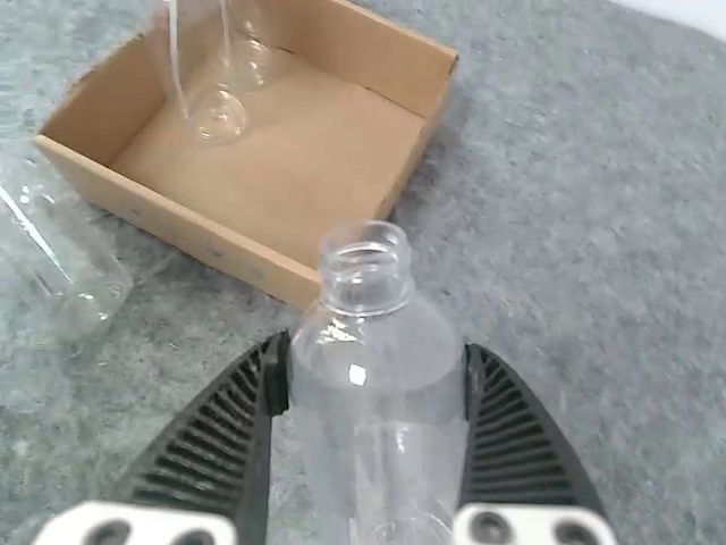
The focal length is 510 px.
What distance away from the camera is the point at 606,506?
24.8 centimetres

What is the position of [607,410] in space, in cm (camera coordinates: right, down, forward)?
(12.2, 7.1, 26.8)

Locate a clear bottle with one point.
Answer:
(370,342)

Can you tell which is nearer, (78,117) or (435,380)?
(435,380)

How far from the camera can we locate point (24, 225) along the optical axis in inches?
10.74

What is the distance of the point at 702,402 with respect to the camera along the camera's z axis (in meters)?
0.276

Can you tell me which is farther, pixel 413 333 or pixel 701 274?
pixel 701 274

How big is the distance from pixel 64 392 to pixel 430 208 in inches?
8.40

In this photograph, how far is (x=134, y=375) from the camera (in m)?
0.248

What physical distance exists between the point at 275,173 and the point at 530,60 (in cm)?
20.7

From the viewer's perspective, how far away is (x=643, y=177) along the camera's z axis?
33.5 centimetres

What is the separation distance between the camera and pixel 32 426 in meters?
0.232

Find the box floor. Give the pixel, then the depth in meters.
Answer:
(283, 158), 0.309 meters

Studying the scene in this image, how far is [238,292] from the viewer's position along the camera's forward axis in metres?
0.273

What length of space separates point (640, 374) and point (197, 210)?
0.853ft

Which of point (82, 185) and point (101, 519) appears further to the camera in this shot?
point (82, 185)

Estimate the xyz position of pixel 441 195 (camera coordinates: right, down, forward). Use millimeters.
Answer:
(41, -47, 312)

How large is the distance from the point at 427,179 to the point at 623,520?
209 mm

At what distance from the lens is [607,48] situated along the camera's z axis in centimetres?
38.5
